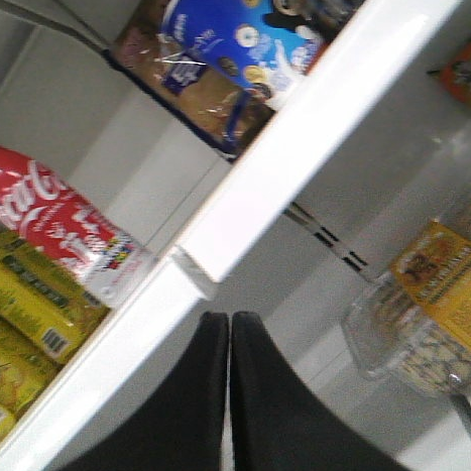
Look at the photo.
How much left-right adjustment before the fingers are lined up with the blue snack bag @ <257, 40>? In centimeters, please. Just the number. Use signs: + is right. 2.1
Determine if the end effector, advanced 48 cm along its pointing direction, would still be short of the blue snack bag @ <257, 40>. no
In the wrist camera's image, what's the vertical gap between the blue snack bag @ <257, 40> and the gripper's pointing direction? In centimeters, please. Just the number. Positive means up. 6.7
